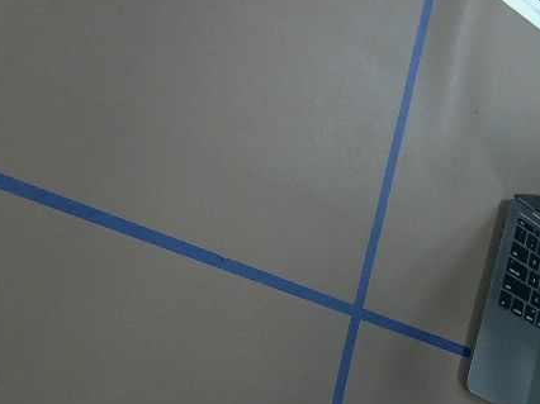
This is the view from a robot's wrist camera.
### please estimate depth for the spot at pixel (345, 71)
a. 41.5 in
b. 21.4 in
b. 21.4 in

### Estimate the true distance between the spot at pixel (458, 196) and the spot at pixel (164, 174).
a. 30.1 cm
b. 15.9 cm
a. 30.1 cm

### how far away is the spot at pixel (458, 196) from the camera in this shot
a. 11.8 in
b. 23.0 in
b. 23.0 in

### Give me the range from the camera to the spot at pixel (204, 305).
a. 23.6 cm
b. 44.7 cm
b. 44.7 cm

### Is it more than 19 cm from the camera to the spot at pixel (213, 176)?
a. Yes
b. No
a. Yes

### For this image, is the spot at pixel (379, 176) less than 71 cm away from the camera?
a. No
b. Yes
b. Yes

